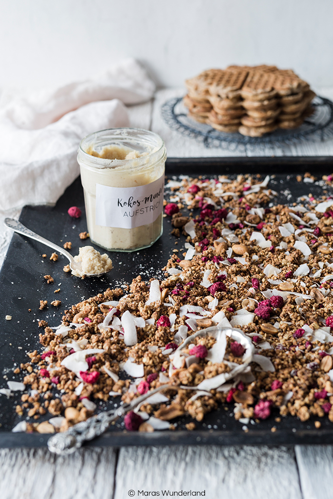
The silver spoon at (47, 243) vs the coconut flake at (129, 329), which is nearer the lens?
The coconut flake is nearer.

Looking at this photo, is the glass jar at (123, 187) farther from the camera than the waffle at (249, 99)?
no

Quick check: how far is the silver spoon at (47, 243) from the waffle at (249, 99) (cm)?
That's roughly 32.1 centimetres.

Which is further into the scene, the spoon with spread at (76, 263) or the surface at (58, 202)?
The surface at (58, 202), it's more distant.

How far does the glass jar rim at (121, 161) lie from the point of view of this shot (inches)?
I'd say 25.6 inches.

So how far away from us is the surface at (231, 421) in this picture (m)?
0.534 metres or so.

